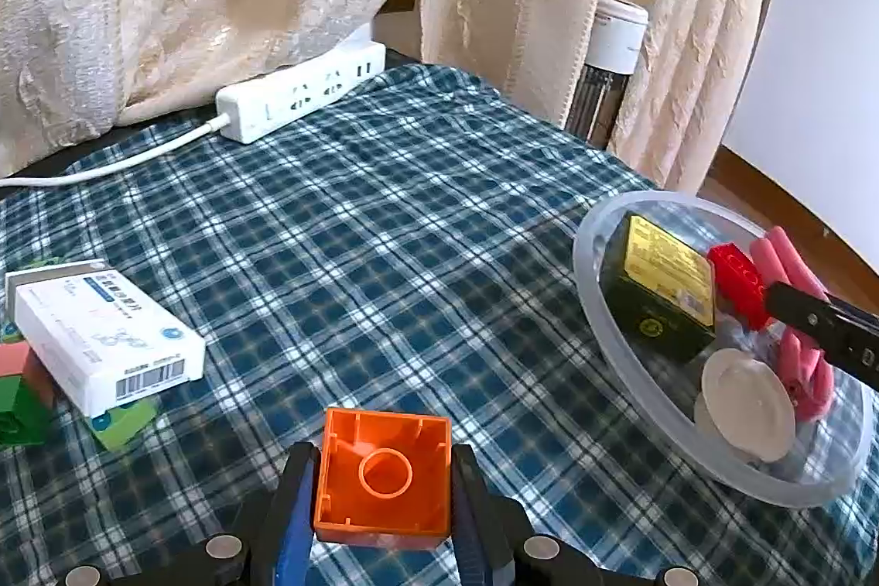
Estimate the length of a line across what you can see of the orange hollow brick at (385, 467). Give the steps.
Physical size ≈ 3.4 cm
Edges: (379, 546), (390, 412)
Size in the image = √((390 - 379)² + (546 - 412)²) = 134 px
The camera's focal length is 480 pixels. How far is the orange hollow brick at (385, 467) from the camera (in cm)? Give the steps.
Distance from the camera = focal length · physical size / size in the image = 480 · 3.4 / 134 = 12.2 cm
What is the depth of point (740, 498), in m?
0.173
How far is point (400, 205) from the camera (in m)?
0.299
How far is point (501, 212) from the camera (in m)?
0.297
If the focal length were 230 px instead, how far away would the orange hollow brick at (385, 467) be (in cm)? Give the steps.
Distance from the camera = focal length · physical size / size in the image = 230 · 3.4 / 134 = 5.8 cm
